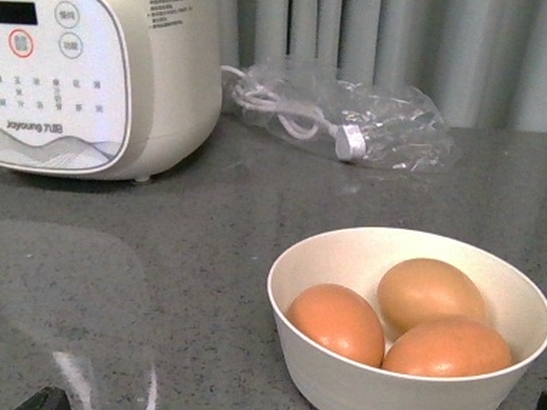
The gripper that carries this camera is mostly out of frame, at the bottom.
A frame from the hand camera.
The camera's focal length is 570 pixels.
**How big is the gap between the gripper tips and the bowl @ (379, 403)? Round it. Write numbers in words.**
Twelve centimetres

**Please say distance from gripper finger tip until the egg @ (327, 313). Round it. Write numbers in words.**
Fourteen centimetres

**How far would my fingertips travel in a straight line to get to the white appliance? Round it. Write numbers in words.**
Thirty-five centimetres

